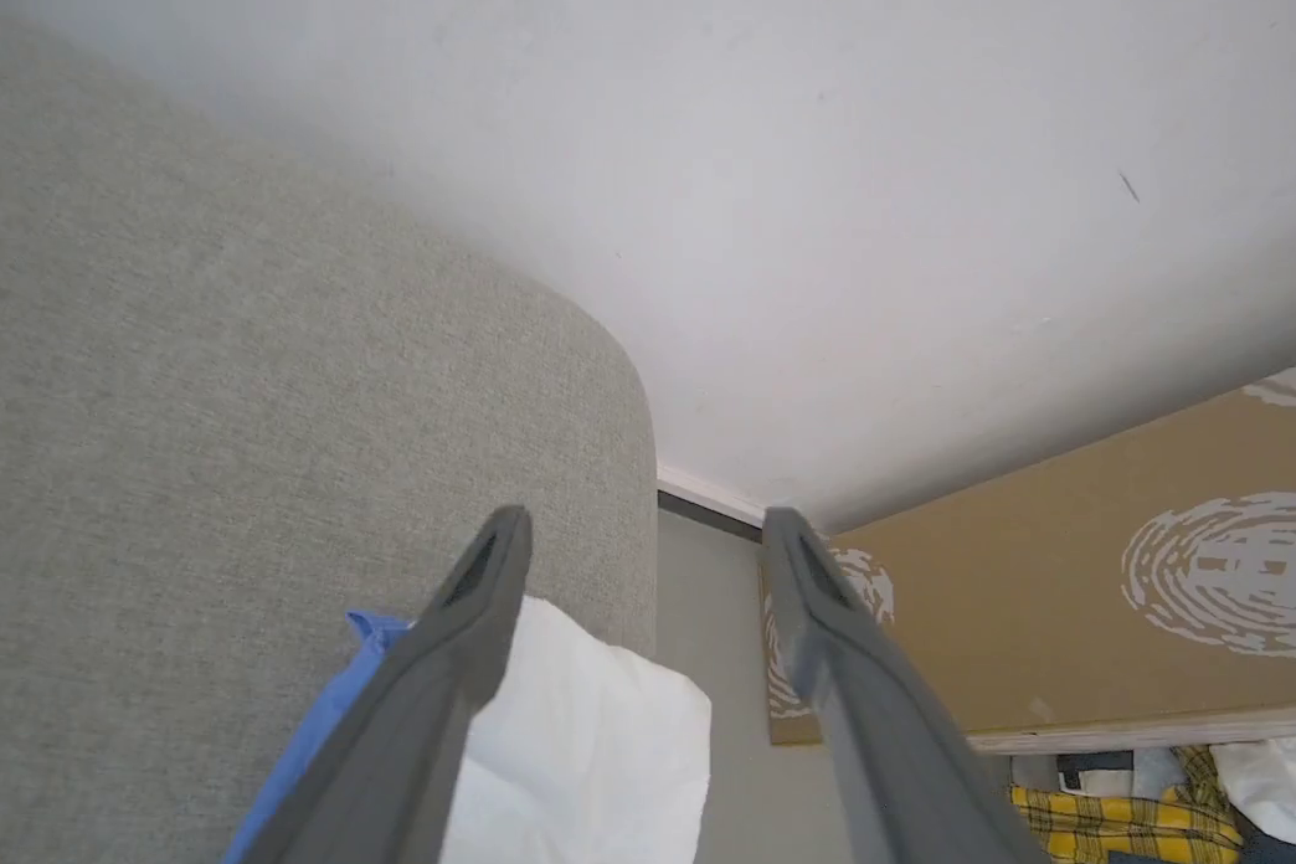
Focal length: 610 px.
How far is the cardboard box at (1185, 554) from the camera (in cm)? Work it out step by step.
Real size ≈ 23.4 cm
Endpoints: (1138, 428), (1243, 709)
Size in pixels = √((1243 - 1138)² + (709 - 428)²) = 300 px
Depth = focal length · real size / size in pixels = 610 · 23.4 / 300 = 47.6 cm
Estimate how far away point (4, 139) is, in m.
0.21
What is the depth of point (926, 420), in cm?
66.7
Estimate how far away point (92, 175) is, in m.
0.23
